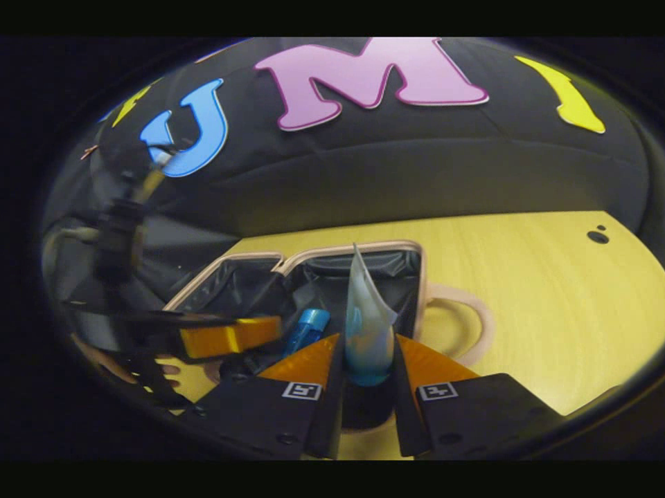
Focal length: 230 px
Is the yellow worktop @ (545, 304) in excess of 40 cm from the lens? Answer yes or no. no
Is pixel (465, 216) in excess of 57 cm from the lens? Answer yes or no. no
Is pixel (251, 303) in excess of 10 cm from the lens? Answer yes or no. yes
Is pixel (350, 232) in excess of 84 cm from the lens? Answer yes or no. no
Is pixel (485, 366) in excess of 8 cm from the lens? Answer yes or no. yes
